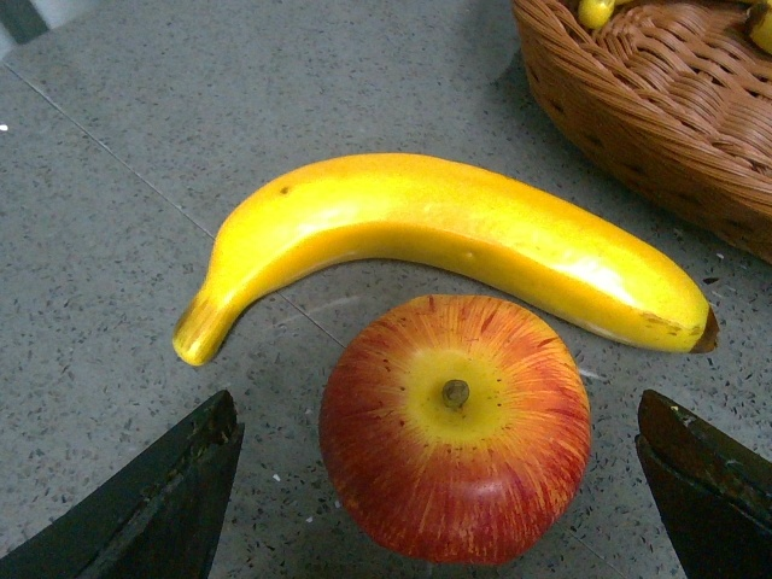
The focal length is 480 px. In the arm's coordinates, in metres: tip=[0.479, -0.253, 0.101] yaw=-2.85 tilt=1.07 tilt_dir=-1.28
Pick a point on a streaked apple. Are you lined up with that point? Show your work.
Streaked apple: pixel (454, 428)
Spot straight below the gripper: (425, 406)
Offset right in the image: about 0.006 m
Offset up in the image: about -0.005 m
Image right, in the arm's axes = (cos(yaw), sin(yaw)) = (cos(-2.85), sin(-2.85)) = (-0.958, -0.287)
Image up, in the arm's axes = (-sin(yaw), cos(yaw)) = (0.287, -0.958)
Move = offset right * image right + offset up * image up = 0.006 * (-0.958, -0.287) + (-0.005) * (0.287, -0.958) = (-0.007, 0.003) m
New position = tip + move = (0.479, -0.253) + (-0.007, 0.003) = (0.472, -0.250) m
Distance to move = sqrt((-0.007)^2 + 0.003^2) = 0.008 m
Lined up (within 0.02 m)? 0.008 < 0.02, so yes
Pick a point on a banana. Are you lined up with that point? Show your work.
Banana: pixel (458, 249)
Spot straight below the gripper: (425, 406)
Offset right in the image: about 0.017 m
Offset up in the image: about 0.072 m
Image right, in the arm's axes = (cos(yaw), sin(yaw)) = (cos(-2.85), sin(-2.85)) = (-0.958, -0.287)
Image up, in the arm's axes = (-sin(yaw), cos(yaw)) = (0.287, -0.958)
Move = offset right * image right + offset up * image up = 0.017 * (-0.958, -0.287) + 0.072 * (0.287, -0.958) = (0.004, -0.074) m
New position = tip + move = (0.479, -0.253) + (0.004, -0.074) = (0.483, -0.327) m
Distance to move = sqrt(0.004^2 + (-0.074)^2) = 0.074 m
Lined up (within 0.02 m)? 0.074 >= 0.02, so no
